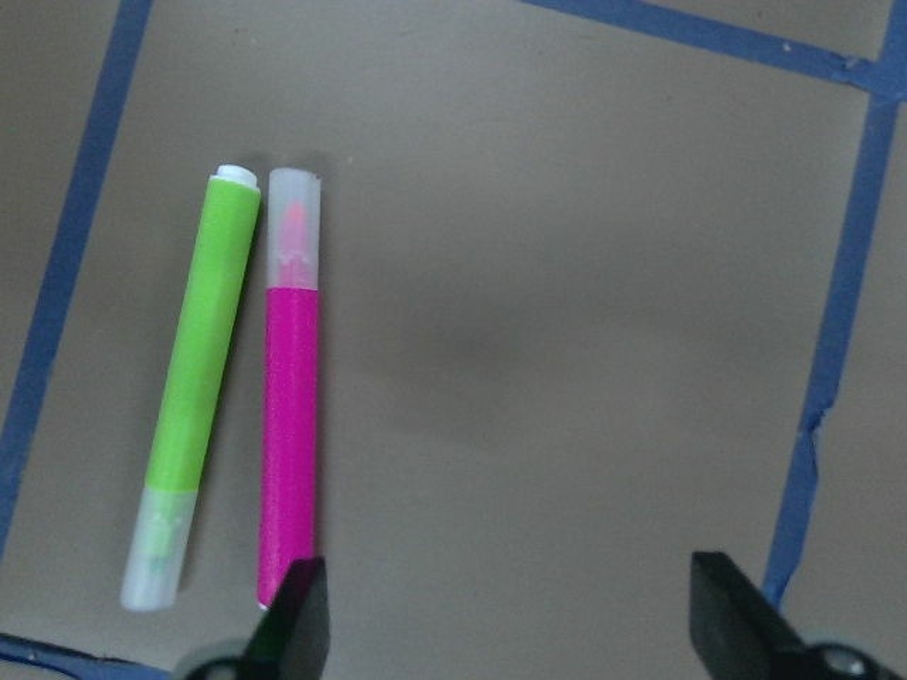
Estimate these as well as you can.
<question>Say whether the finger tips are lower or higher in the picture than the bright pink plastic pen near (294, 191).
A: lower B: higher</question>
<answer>A</answer>
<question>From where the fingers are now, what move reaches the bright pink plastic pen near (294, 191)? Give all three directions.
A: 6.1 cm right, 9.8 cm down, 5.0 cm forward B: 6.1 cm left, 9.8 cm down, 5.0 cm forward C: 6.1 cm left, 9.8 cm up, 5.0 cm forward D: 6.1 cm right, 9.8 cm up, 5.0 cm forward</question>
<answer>C</answer>
